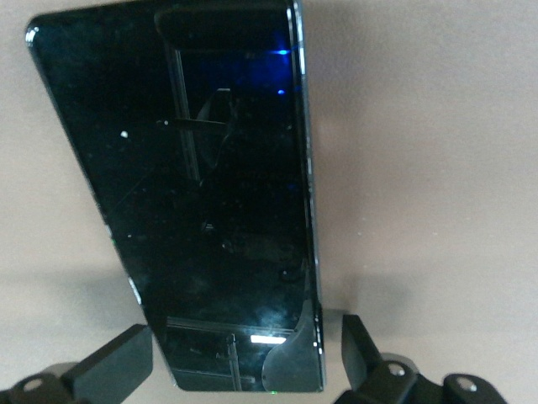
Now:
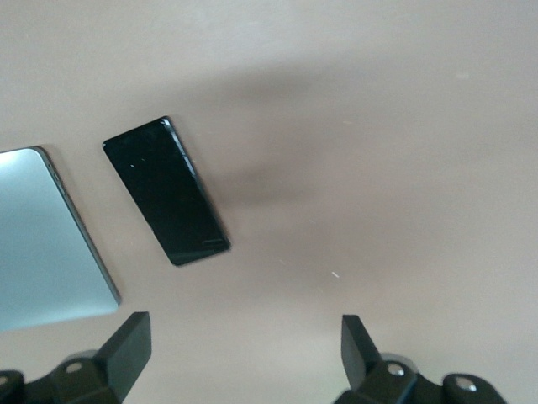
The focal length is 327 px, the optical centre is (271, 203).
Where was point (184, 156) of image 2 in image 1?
out of view
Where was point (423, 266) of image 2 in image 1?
out of view
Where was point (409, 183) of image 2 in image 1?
[367, 298]
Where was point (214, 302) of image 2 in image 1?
out of view
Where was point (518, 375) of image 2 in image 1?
out of view
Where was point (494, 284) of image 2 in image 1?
out of view
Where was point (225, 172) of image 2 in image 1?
out of view
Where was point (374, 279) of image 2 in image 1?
out of view
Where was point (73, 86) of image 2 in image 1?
out of view
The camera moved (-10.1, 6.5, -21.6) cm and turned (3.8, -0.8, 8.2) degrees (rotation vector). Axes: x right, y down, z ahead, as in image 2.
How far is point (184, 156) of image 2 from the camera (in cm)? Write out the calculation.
Match in image 1: out of view, so can't triangulate
Estimated depth ≈ 32.7 cm
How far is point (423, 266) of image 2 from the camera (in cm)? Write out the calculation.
Match in image 1: out of view, so can't triangulate
Estimated depth ≈ 40.4 cm
